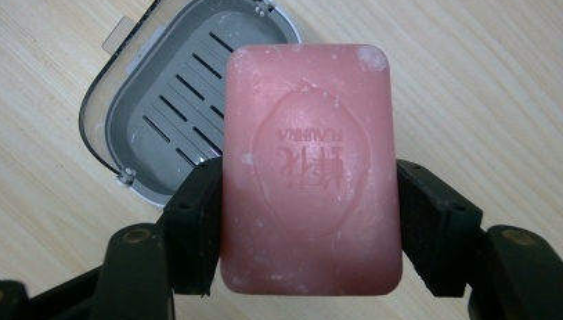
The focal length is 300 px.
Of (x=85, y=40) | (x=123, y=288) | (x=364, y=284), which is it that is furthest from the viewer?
(x=85, y=40)

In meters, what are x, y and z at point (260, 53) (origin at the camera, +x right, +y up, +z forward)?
(-0.006, 0.031, 0.088)

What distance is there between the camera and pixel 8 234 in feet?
0.729

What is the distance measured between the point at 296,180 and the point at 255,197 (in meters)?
0.013

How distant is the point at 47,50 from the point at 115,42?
1.90 inches

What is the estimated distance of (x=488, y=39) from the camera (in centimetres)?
21.0

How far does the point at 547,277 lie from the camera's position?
0.178 ft

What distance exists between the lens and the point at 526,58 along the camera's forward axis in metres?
0.212

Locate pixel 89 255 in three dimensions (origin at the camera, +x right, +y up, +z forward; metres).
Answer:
(-0.145, -0.072, 0.224)

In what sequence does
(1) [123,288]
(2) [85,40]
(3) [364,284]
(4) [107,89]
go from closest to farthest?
(1) [123,288] → (3) [364,284] → (4) [107,89] → (2) [85,40]

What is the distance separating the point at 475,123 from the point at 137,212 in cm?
25.5

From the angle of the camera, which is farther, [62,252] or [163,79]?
[62,252]

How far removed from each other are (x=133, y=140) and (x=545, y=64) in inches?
11.26

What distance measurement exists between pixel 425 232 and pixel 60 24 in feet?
0.844

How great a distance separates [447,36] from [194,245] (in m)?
0.223

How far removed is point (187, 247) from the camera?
7.1 cm

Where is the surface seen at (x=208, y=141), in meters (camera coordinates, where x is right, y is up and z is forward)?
(-0.044, 0.011, 0.179)

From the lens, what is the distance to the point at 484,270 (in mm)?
66

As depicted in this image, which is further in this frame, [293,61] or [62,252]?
[62,252]

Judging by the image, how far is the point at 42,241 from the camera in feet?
0.730

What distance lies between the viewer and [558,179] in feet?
0.724

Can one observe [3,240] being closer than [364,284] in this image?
No

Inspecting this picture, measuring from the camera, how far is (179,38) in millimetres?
181
